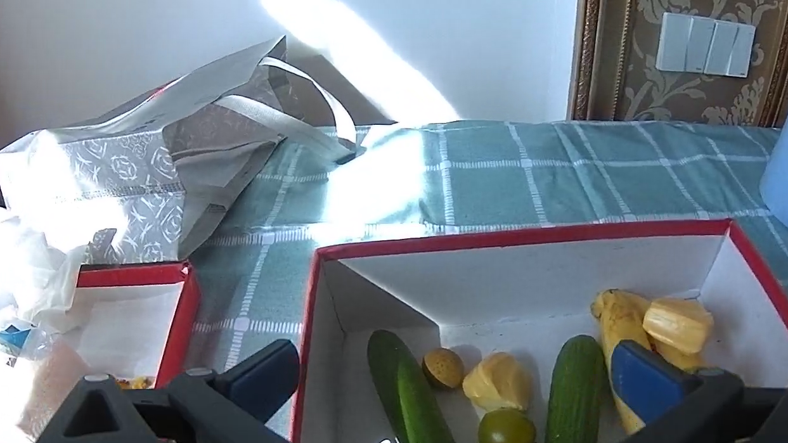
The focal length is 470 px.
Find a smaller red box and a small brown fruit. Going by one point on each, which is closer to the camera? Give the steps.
Smaller red box: pixel (135, 308), depth ~ 35.8 cm
Small brown fruit: pixel (443, 367), depth ~ 30.8 cm
Compare the depths: 30.8 < 35.8
Answer: small brown fruit
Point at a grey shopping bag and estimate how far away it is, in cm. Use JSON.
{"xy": [154, 163], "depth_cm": 35.4}
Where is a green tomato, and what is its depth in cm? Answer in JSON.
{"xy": [506, 435], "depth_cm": 26.4}
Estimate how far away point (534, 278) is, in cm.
33.7
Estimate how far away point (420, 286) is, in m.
0.331
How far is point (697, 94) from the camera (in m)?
0.660
